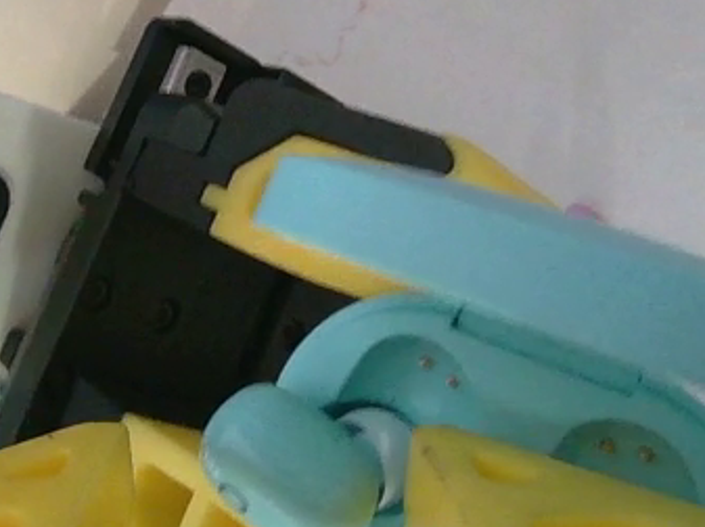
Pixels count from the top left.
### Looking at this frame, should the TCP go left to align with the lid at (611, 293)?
no

